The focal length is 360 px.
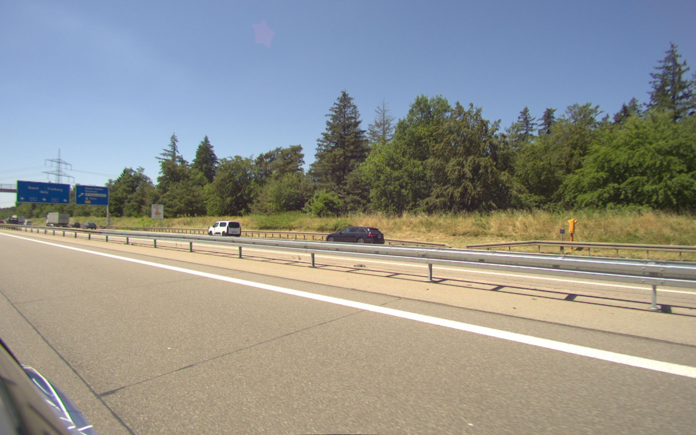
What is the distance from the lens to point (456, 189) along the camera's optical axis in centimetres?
4059

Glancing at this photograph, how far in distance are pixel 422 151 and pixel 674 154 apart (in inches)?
1095

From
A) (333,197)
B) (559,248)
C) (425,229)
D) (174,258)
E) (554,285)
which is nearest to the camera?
(554,285)

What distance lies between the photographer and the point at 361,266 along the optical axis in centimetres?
1176

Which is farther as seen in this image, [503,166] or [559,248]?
[503,166]

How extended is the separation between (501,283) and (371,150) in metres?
59.9

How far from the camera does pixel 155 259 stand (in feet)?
45.0

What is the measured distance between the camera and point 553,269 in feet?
21.3

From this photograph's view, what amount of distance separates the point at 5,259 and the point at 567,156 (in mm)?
45464

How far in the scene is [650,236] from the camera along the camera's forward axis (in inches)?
840

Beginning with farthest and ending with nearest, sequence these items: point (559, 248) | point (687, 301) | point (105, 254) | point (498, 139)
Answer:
point (498, 139) → point (559, 248) → point (105, 254) → point (687, 301)

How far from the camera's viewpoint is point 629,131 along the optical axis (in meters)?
34.4

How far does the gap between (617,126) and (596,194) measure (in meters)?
11.5

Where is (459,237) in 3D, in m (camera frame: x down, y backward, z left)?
(1.65, -29.08, -9.36)

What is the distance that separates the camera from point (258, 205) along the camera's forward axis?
229 ft

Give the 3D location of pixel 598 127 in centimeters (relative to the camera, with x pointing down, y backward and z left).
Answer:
(-893, -3745, -2650)

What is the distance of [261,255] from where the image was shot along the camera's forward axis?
15.6m

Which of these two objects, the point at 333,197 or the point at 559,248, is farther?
the point at 333,197

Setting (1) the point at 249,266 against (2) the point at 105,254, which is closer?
(1) the point at 249,266

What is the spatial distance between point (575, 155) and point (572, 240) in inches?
706

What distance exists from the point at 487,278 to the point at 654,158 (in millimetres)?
30547

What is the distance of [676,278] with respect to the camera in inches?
212

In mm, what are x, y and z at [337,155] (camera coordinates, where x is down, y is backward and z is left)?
(-10058, -61437, 915)
